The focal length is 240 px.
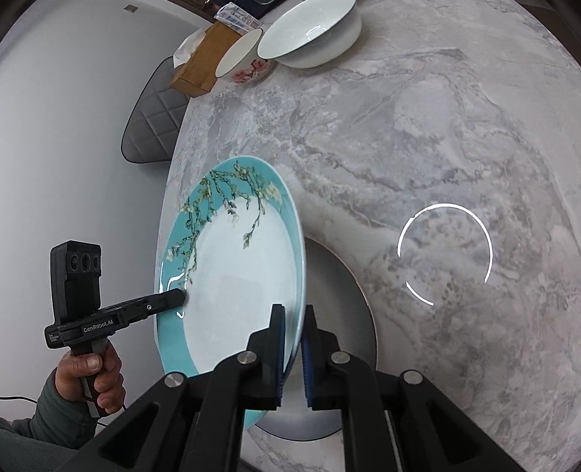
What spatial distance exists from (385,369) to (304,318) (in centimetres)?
10.7

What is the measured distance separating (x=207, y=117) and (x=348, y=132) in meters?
0.369

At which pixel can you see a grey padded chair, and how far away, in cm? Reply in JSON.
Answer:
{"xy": [153, 118], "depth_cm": 73.6}

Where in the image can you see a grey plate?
[339, 331]

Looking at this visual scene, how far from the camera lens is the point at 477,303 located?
121 millimetres

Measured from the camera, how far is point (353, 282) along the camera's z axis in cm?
18.4

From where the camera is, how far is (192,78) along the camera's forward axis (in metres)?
0.442

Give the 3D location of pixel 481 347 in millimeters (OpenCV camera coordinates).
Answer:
(132, 74, 110)

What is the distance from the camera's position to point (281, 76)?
30.7cm

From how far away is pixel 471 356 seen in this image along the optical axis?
0.113 meters

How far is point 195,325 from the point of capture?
0.208 metres

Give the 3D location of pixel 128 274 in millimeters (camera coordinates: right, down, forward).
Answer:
(-652, 142, 792)

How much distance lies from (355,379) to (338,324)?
0.418 ft

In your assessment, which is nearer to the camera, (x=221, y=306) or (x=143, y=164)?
(x=221, y=306)

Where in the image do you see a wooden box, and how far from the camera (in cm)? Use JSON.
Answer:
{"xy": [204, 60], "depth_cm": 43.5}

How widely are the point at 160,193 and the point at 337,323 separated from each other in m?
0.992

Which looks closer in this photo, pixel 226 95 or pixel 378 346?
pixel 378 346

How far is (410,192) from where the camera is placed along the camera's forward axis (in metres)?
0.168

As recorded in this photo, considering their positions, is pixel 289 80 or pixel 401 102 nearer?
pixel 401 102

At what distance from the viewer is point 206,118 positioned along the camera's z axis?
0.449m
